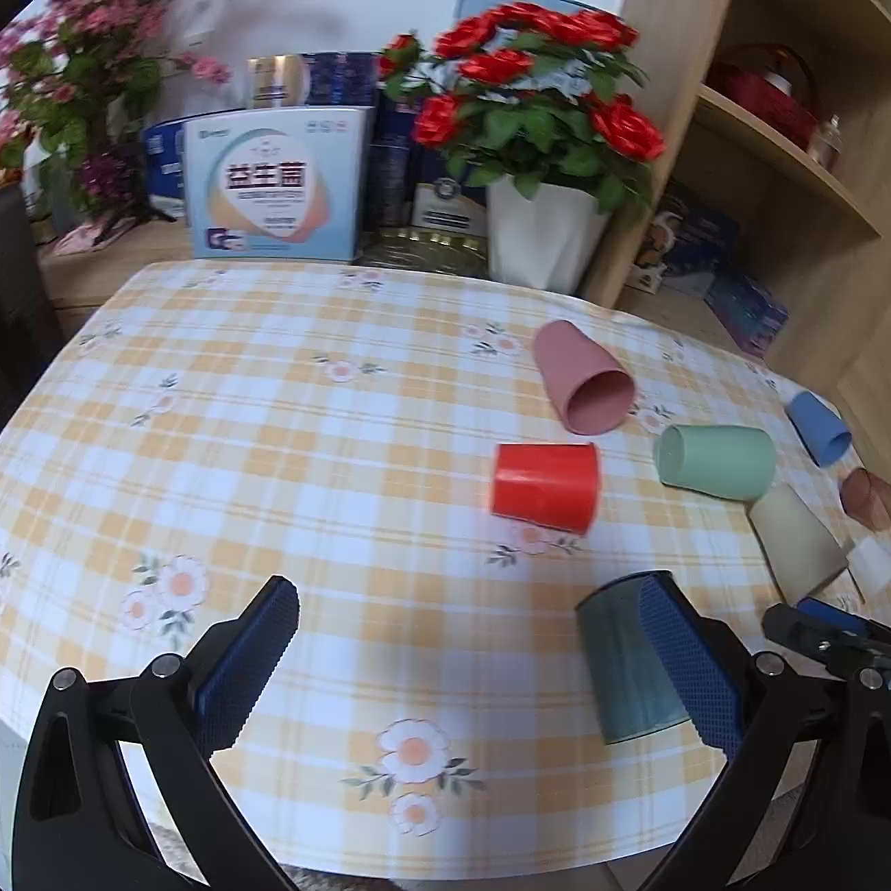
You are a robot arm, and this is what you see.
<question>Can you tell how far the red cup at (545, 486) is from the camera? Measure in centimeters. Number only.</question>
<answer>26.3</answer>
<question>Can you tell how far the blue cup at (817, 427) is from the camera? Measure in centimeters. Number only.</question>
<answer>43.8</answer>
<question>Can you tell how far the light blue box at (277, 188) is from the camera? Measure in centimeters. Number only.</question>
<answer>46.1</answer>
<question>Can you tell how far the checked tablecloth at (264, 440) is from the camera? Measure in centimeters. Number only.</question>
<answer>30.0</answer>
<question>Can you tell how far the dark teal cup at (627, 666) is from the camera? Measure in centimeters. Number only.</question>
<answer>20.0</answer>
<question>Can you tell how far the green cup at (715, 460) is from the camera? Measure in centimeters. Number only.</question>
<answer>31.7</answer>
